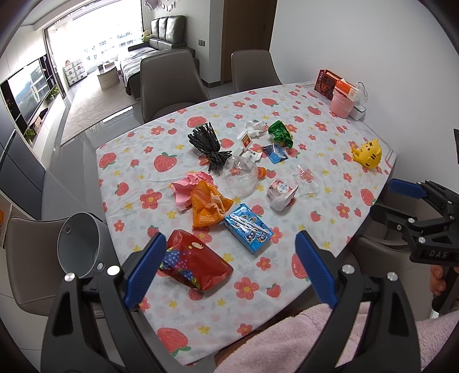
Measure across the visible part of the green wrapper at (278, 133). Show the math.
Physical size ≈ 10.1 cm
Edge pixels: (272, 124), (290, 148)
Size in the image = √((290 − 272)² + (148 − 124)²) = 30 px
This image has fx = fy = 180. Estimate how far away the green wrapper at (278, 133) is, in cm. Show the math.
Depth = focal length × physical size / size in the image = 180 × 10.1 / 30 = 60.6 cm
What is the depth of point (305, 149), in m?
0.61
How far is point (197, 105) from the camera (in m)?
0.72
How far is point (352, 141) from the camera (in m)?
0.68
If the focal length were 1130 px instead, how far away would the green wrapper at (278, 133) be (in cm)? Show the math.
Depth = focal length × physical size / size in the image = 1130 × 10.1 / 30 = 380.4 cm
